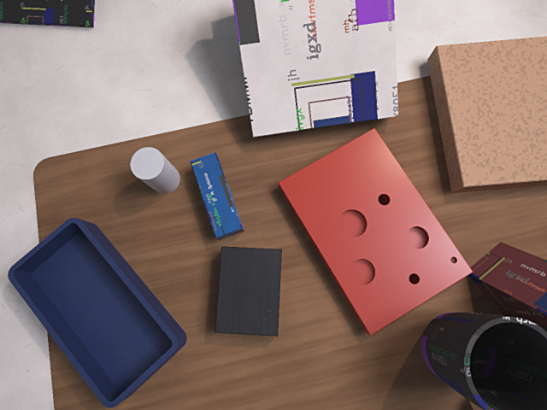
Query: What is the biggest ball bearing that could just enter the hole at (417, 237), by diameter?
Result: 2 centimeters.
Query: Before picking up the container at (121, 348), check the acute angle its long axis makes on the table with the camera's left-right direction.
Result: 47°.
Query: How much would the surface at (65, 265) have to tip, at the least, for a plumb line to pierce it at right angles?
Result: 0°.
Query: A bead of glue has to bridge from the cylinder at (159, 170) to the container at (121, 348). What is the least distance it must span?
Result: 6 centimeters.
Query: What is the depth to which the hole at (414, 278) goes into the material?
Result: 1 centimeter.
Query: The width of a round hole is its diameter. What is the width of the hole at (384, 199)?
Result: 1 centimeter.
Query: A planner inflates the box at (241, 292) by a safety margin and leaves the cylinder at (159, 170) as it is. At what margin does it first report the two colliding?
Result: 7 centimeters.
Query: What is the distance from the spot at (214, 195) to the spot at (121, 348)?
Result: 15 centimeters.
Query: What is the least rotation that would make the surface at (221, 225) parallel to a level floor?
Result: 0°.
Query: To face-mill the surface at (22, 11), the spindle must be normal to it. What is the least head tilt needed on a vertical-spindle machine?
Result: 16°.
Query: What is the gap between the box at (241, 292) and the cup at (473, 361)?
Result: 12 centimeters.
